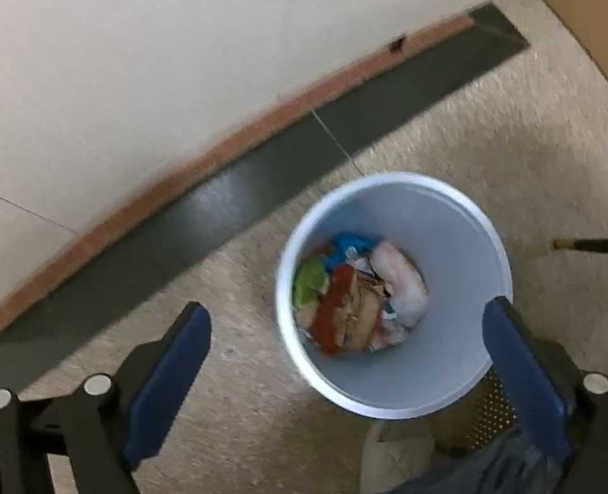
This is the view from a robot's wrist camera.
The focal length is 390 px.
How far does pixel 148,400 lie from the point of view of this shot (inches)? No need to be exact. Somewhere near 3 inches.
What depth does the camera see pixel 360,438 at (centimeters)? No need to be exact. Its depth is about 62 centimeters.
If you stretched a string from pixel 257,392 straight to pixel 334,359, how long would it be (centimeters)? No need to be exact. 15 centimeters
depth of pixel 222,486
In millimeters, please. 594 millimeters from the camera.
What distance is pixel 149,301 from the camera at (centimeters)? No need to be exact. 62 centimeters, roughly.
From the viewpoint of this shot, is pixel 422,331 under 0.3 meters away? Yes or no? no
